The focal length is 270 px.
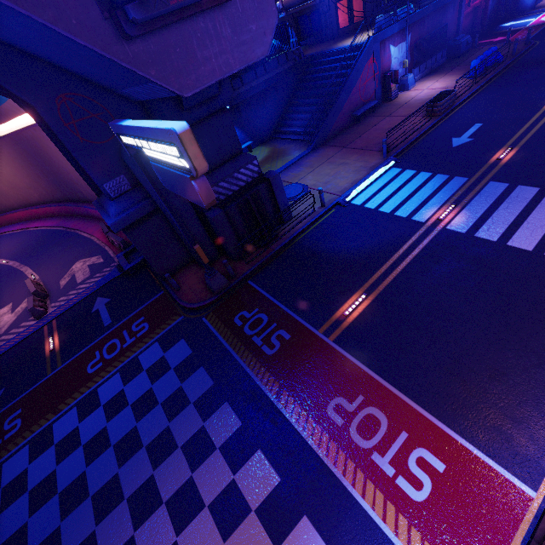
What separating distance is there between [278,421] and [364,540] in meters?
3.09

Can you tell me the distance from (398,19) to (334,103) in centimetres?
953

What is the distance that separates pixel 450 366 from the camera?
24.8 ft

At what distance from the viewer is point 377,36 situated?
65.1 feet

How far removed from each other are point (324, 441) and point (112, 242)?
18.3 metres

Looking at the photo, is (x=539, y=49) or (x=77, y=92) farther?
(x=539, y=49)

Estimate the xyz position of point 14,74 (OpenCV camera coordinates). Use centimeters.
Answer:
(-831, -636, 876)

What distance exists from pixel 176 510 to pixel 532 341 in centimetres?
1052

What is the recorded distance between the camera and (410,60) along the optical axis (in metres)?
23.4

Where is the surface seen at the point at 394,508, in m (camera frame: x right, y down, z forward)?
(2.66, 5.15, 5.94)

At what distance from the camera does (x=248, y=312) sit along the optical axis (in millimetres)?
11258

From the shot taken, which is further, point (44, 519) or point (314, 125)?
point (314, 125)

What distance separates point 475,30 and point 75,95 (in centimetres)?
3843

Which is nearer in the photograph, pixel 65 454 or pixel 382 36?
pixel 65 454

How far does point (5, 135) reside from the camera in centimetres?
2270

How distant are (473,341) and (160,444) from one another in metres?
9.91

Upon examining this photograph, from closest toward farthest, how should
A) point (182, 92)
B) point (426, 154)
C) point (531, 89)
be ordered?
point (182, 92)
point (426, 154)
point (531, 89)

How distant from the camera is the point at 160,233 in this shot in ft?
43.4

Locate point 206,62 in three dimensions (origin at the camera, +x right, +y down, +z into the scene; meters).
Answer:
(-1.82, -5.79, 7.51)

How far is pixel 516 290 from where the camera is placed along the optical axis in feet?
27.8

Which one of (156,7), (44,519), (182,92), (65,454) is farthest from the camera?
(65,454)

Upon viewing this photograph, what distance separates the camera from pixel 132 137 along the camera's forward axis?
6.88m

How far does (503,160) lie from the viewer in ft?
43.0
